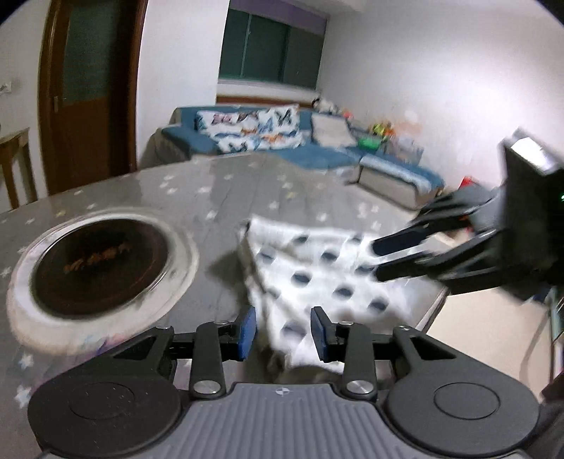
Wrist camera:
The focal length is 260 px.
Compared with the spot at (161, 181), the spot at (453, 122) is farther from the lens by 1.69 m.
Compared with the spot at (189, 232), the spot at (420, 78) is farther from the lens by 1.92 m.
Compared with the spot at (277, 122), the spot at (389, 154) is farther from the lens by 0.39 m.
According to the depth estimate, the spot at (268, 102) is 2.81 m from the camera.
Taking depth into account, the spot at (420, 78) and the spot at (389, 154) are 1.08 m apart.
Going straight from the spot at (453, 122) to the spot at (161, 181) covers 3.01 m.
